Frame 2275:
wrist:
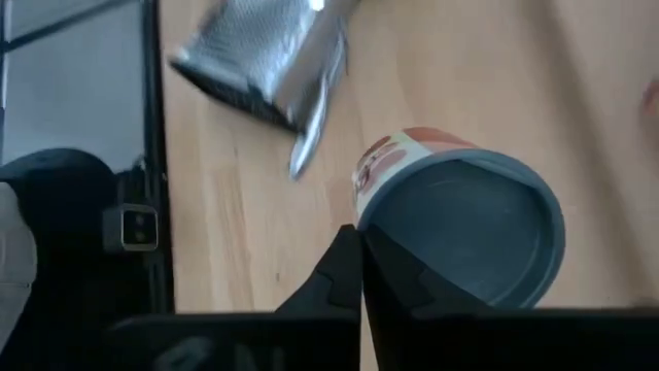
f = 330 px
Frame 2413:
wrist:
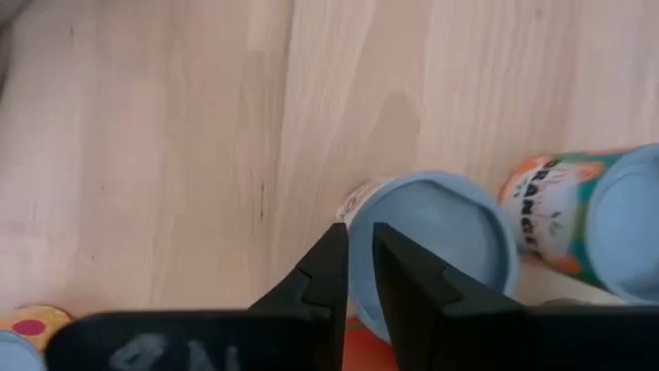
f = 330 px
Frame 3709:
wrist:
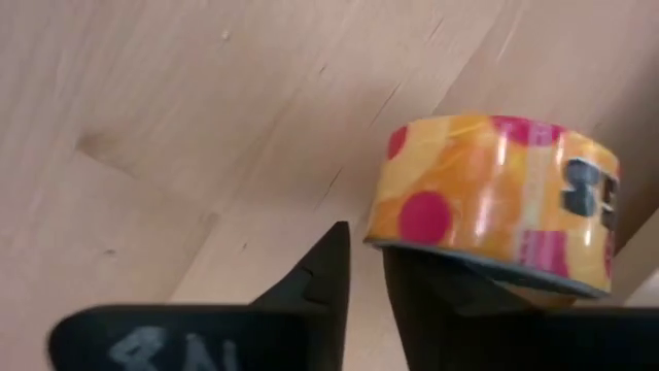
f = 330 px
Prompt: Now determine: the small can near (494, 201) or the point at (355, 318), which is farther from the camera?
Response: The point at (355, 318).

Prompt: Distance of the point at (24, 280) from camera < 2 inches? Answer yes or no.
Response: No.

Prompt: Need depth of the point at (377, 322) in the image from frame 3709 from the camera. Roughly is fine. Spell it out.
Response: Six inches.

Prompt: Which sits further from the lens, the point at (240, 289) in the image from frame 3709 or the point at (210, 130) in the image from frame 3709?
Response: The point at (240, 289) in the image from frame 3709.

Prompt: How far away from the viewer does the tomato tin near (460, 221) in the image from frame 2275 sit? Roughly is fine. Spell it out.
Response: Five inches.

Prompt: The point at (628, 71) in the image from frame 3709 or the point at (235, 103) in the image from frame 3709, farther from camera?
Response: The point at (628, 71) in the image from frame 3709.

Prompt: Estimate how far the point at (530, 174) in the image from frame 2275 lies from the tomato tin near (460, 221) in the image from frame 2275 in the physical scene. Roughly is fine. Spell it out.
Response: One inch.

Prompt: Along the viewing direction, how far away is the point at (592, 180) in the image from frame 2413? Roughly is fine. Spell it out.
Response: Five inches.

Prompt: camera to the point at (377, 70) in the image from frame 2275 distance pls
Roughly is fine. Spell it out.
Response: Fourteen inches.

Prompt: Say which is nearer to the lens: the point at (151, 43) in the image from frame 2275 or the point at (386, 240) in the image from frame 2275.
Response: The point at (386, 240) in the image from frame 2275.

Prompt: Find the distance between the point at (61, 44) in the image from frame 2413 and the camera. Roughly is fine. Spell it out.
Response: Eight inches.

